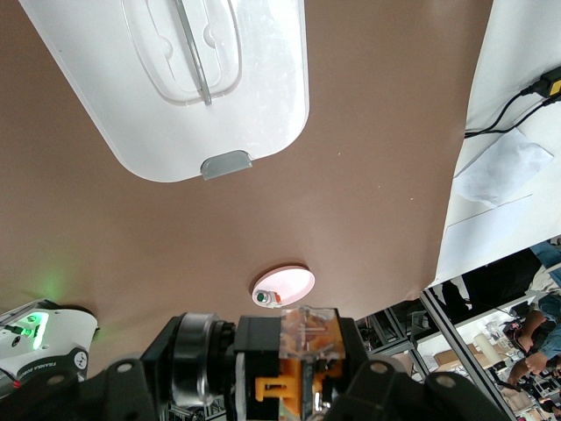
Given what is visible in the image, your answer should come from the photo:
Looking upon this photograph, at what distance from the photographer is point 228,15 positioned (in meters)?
0.32

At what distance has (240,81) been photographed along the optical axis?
0.36 metres

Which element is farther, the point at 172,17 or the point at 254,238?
the point at 254,238

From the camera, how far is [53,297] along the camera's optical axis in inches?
28.63

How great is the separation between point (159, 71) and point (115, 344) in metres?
0.84

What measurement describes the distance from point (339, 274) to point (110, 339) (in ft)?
2.17

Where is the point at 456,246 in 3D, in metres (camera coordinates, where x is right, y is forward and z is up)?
(0.579, 1.132, -0.109)

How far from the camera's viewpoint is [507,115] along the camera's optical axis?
29.52 inches

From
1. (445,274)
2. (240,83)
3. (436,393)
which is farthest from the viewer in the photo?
(445,274)

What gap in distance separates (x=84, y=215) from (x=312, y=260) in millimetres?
552

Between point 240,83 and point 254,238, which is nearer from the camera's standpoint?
point 240,83

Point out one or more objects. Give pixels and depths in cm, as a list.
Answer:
- orange switch [294, 364]: 11.7 cm

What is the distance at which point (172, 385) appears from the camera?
0.12m

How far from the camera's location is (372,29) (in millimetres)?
519

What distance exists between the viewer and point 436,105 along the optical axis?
0.66 m

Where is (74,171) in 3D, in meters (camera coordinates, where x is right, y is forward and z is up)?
(-0.334, 0.538, 0.068)

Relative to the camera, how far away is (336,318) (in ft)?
0.47

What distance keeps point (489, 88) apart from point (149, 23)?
0.66 meters
